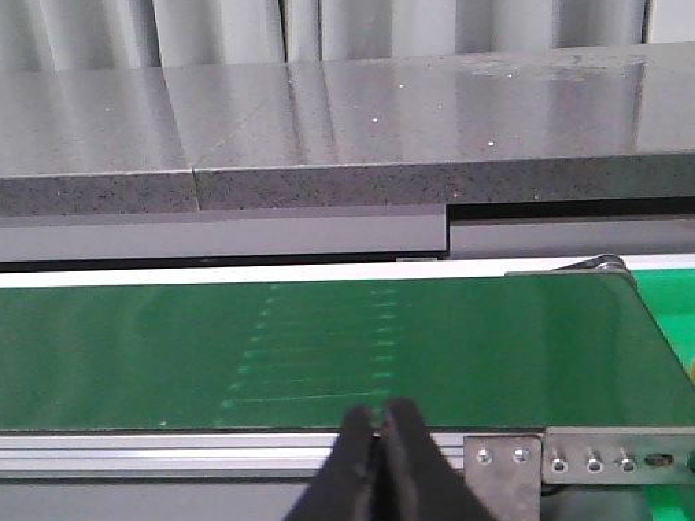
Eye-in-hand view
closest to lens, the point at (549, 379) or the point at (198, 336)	The point at (549, 379)
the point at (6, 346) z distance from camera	0.392 m
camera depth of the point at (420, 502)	0.080 m
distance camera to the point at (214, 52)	1.261 m
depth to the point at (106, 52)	1.269 m
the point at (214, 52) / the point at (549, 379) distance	1.092 m
